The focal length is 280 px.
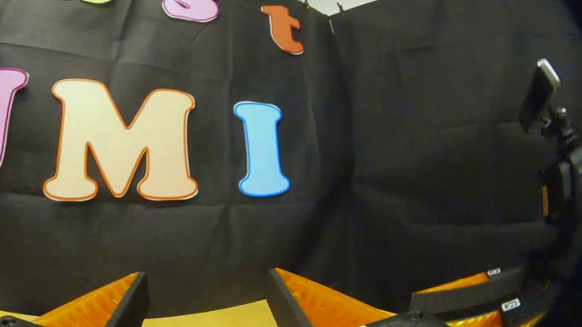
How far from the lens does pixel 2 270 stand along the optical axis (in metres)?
0.24

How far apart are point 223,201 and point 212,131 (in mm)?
196

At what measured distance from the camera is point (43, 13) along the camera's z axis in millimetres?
318

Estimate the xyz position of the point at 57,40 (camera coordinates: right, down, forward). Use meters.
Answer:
(-0.487, -0.321, 0.357)

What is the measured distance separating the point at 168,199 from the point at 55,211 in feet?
0.80

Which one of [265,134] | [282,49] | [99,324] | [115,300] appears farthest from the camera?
[282,49]

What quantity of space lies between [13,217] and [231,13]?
886 millimetres

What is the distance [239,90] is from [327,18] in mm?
845

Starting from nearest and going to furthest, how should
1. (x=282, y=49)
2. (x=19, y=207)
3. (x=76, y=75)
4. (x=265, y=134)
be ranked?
(x=19, y=207) < (x=76, y=75) < (x=265, y=134) < (x=282, y=49)

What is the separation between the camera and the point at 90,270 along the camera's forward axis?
1.248 ft

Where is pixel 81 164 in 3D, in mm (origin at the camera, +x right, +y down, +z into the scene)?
(-394, 7, 394)

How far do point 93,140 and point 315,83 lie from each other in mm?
766

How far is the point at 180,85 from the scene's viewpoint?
57.3 centimetres

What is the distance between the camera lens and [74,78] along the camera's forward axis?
15.36 inches

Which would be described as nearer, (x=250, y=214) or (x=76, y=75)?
(x=76, y=75)

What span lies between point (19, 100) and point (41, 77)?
77 mm

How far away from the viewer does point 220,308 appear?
0.57 m

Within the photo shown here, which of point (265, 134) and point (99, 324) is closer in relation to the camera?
point (99, 324)

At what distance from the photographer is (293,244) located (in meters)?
0.75

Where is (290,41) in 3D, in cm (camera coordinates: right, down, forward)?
(2.7, -50.3, 89.8)

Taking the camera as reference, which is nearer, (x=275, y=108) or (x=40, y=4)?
(x=40, y=4)

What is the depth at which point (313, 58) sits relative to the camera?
975mm

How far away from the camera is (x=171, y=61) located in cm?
56.2
